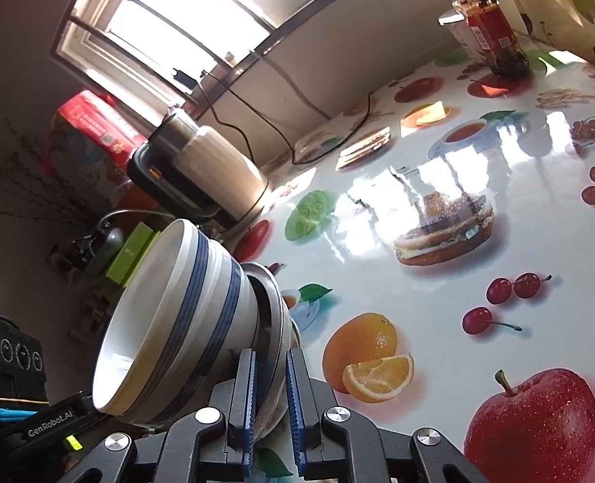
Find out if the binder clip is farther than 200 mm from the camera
no binder clip in this image

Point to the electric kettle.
(209, 171)

